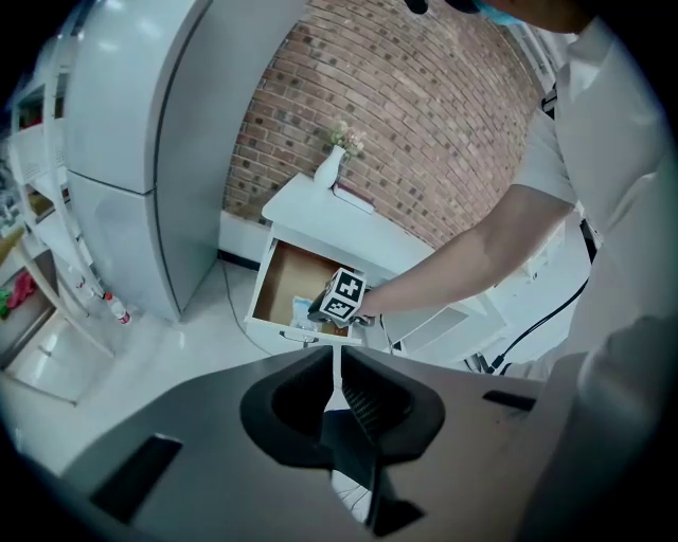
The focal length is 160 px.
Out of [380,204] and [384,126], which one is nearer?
[384,126]

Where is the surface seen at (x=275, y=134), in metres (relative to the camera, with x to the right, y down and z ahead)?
(-0.354, -0.730, 0.686)

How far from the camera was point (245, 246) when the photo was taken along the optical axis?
3.579ft

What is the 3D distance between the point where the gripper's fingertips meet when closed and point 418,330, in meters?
1.380

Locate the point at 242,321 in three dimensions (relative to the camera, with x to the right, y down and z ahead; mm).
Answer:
(-620, 333, 883)

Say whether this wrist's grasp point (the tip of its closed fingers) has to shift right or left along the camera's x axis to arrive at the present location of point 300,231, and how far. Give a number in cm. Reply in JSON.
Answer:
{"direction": "left", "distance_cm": 10.6}

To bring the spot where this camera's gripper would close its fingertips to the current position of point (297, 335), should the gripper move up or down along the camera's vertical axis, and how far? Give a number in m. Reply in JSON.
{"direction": "down", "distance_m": 0.126}

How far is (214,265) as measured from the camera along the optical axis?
102.7 centimetres

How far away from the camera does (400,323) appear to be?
1038 millimetres

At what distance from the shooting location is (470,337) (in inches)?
51.87

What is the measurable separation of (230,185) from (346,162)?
735mm

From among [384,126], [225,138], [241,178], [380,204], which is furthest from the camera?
[380,204]

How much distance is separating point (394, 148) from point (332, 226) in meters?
0.745

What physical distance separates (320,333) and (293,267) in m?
0.281

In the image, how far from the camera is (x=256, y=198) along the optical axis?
2.959 ft

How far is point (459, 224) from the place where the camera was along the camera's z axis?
118.7cm

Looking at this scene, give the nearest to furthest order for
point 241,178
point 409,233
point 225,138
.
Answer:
1. point 225,138
2. point 241,178
3. point 409,233

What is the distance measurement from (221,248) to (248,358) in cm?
83.3

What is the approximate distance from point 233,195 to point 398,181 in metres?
1.072

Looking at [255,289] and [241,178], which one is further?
[241,178]

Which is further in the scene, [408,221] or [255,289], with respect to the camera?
[408,221]

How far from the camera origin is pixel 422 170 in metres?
0.891

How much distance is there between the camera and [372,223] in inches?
30.22

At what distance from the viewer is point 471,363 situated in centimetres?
177.6

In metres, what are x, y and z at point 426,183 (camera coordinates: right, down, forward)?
(0.587, -0.585, 0.950)

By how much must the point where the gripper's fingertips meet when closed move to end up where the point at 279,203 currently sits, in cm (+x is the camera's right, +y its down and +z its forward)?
(-17.5, -22.8, 28.9)

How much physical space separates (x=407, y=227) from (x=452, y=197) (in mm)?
435
